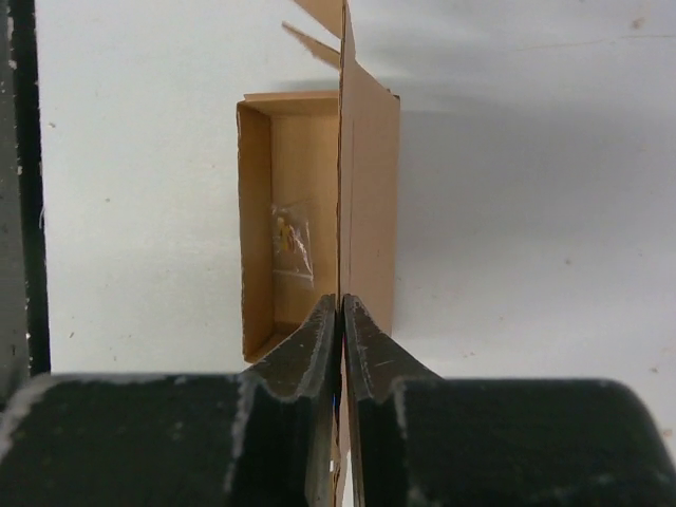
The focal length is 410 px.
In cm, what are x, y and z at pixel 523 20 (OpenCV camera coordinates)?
(13.2, -16.1, 28.9)

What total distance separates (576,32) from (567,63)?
21 millimetres

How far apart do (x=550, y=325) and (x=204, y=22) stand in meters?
0.352

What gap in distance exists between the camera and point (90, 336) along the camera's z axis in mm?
345

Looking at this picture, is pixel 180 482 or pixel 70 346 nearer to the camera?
pixel 180 482

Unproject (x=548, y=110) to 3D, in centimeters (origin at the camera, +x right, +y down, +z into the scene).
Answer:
(15.5, -10.1, 30.0)

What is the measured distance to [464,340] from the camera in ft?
1.096

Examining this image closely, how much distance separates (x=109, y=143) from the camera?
1.033 ft

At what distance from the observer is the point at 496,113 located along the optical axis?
0.988 feet

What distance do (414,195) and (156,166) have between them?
198 mm

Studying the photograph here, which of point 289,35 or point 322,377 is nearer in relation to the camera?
point 322,377

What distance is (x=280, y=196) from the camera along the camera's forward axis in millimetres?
315

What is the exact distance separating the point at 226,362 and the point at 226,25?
0.854 ft

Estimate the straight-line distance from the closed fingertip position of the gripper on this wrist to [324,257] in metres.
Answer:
0.174

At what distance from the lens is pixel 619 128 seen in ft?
0.985

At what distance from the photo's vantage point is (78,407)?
0.032m

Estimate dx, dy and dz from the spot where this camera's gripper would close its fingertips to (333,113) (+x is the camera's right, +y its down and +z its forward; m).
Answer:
(-0.002, -0.114, 0.146)

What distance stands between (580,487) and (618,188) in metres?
0.347

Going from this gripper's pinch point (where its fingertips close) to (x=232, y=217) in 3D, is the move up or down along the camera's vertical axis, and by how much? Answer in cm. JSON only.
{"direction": "up", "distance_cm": 4.2}

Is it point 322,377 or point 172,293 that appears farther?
point 172,293

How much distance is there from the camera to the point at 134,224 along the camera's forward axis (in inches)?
12.82

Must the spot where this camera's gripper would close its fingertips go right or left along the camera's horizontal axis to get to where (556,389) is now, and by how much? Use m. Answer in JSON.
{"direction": "right", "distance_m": 0.019}

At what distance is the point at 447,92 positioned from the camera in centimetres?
30.0

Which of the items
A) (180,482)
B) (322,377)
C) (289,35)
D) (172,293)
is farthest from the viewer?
(172,293)

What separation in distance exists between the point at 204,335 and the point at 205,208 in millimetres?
105

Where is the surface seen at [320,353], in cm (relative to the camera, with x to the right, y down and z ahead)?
(-0.4, 2.3, 9.0)

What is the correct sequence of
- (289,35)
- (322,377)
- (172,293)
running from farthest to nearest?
(172,293)
(289,35)
(322,377)
